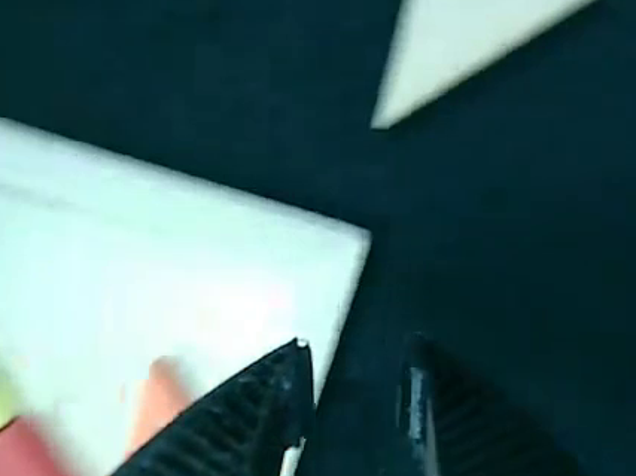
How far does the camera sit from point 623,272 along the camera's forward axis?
145mm

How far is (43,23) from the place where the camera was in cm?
13.8

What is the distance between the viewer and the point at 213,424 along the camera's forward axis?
0.105 meters

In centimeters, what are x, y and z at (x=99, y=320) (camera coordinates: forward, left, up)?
(14.9, 4.7, -1.8)

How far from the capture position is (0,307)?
14.9 centimetres

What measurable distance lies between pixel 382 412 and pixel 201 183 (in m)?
0.066

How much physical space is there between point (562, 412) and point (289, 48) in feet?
0.332

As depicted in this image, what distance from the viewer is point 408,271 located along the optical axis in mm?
146

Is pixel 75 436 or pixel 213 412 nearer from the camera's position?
pixel 213 412

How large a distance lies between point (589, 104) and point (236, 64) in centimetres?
7.2

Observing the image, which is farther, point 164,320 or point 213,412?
point 164,320

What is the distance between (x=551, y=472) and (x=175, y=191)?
0.091m

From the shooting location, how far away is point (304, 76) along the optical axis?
0.454 ft

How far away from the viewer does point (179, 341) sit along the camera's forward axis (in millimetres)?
149

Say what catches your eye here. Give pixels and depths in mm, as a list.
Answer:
- pale triangle (483, 9): 132 mm

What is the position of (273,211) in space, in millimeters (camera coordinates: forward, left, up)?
(142, 9, 5)

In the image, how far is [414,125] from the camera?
0.140 m
